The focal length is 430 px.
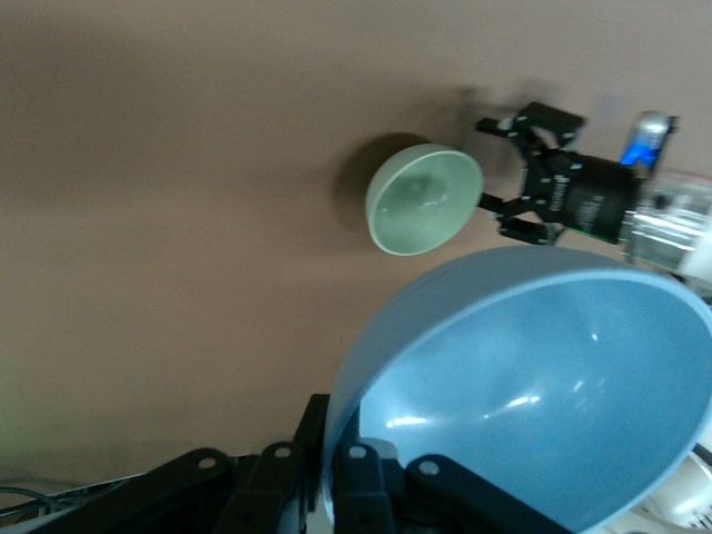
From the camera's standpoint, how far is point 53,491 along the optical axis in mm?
645

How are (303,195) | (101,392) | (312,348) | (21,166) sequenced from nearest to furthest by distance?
(21,166), (303,195), (101,392), (312,348)

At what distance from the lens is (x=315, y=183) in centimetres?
45.8

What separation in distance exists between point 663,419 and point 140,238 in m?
0.431

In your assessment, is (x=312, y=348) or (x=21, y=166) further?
(x=312, y=348)

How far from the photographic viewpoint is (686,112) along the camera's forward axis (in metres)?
0.621

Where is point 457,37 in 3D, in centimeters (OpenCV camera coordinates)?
(9.4, -22.4, 40.8)

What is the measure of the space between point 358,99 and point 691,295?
347 millimetres

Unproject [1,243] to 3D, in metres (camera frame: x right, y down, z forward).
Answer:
(-0.313, -0.025, 0.374)

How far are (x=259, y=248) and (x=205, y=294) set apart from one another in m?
0.087

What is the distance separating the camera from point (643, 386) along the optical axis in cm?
15.9

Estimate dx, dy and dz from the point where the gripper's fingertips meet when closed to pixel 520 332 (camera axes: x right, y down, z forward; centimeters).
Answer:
(7.7, -3.7, 1.4)

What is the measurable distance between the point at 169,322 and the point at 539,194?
0.438m

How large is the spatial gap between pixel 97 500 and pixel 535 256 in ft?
0.415

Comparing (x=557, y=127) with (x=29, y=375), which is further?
(x=29, y=375)

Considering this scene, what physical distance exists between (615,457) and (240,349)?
19.89 inches

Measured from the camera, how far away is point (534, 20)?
0.427 metres

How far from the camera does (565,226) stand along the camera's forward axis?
43.3cm

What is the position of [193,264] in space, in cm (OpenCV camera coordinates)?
(-18.1, -0.8, 46.8)

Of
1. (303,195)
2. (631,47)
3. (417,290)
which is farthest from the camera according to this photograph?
(631,47)

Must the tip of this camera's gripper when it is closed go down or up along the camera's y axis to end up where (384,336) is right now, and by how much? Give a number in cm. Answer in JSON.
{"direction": "up", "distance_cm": 4.4}

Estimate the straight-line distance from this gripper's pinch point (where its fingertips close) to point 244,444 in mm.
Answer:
684

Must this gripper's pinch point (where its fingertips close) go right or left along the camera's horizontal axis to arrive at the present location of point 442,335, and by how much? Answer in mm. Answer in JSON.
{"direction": "right", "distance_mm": 45}

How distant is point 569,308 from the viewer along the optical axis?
167 mm

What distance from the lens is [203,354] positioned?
57.0cm

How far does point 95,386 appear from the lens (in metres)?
0.535
